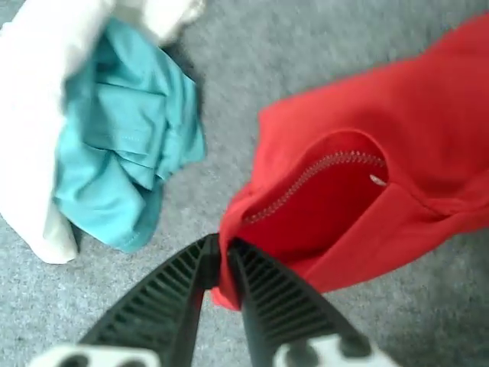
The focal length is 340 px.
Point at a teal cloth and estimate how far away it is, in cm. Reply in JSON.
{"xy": [131, 133], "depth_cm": 24.7}
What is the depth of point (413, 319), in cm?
22.2
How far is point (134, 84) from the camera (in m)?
0.243
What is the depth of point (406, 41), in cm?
23.0
